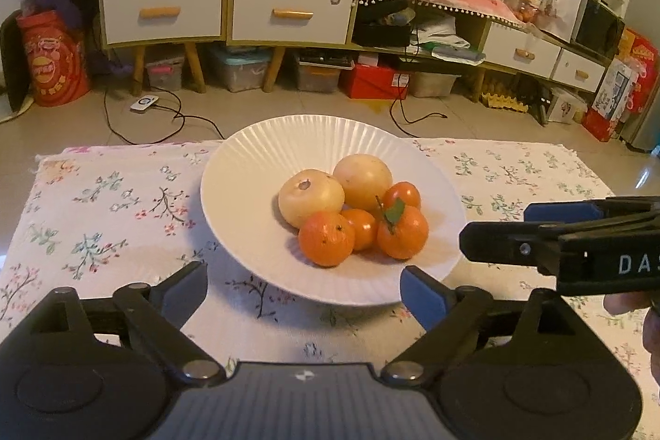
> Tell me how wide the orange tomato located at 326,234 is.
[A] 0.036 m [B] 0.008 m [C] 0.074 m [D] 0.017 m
[A] 0.036 m
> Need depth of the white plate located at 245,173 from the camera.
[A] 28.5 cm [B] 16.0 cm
[A] 28.5 cm
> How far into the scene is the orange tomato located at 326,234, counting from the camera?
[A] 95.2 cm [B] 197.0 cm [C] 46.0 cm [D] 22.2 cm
[D] 22.2 cm
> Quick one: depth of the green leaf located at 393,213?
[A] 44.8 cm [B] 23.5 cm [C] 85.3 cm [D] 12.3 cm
[B] 23.5 cm
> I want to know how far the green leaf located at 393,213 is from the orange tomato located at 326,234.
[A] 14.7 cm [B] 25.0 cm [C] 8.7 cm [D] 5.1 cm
[D] 5.1 cm
